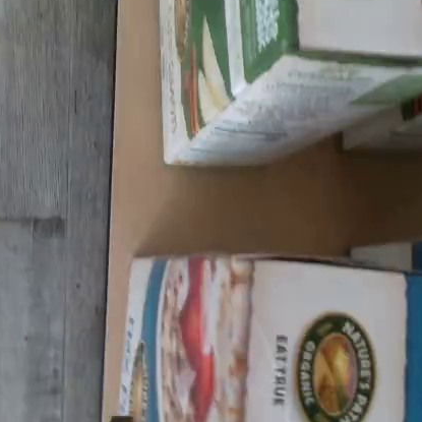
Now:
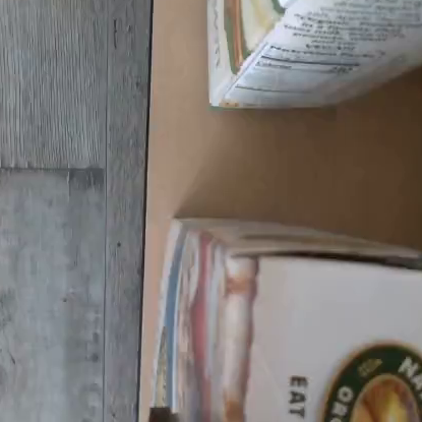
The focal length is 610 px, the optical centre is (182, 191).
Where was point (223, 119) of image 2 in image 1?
[173, 175]
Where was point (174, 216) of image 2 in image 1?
[135, 256]
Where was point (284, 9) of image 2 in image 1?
[235, 98]
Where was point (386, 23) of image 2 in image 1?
[305, 109]
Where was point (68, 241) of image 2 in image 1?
[31, 284]
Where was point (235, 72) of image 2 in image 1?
[191, 138]
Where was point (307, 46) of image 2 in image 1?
[249, 121]
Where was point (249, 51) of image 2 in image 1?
[205, 123]
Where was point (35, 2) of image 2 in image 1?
[4, 73]
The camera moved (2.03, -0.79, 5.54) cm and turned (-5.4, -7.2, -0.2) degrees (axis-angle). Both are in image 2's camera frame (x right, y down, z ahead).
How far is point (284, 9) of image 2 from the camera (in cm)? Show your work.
Same point in image 1: (235, 98)
Lens distortion: small
Corrected for the turn = (235, 98) rotated by (5.4, 7.2, 0.2) degrees = (316, 36)
Disparity in x = 316 - 284 = 32 px
Pixels from centre = 316 - 182 = 134 px
Depth = (focal length * move right - pixels from centre * move ahead) / disparity = (610 * 2.03 - 134 * 5.54) / 32 = (1238.3 - 742.36) / 32 = 495.94 / 32 = 15.5 cm
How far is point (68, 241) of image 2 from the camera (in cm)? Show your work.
Same point in image 1: (31, 284)
Lens distortion: small
Corrected for the turn = (31, 284) rotated by (5.4, 7.2, 0.2) degrees = (111, 224)
Disparity in x = 111 - 68 = 43 px
Pixels from centre = 111 - 182 = -71 px
Depth = (focal length * move right - pixels from centre * move ahead) / disparity = (610 * 2.03 - (-71) * 5.54) / 43 = (1238.3 - (-393.34)) / 43 = 1631.64 / 43 = 37.9 cm
